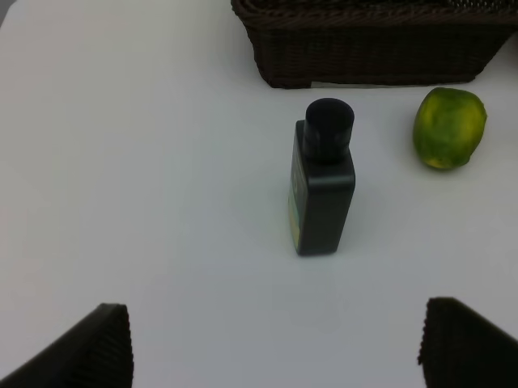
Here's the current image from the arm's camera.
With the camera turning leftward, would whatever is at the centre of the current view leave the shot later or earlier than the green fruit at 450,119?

later

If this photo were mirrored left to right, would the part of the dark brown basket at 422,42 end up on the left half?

yes

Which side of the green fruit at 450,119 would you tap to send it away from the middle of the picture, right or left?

left

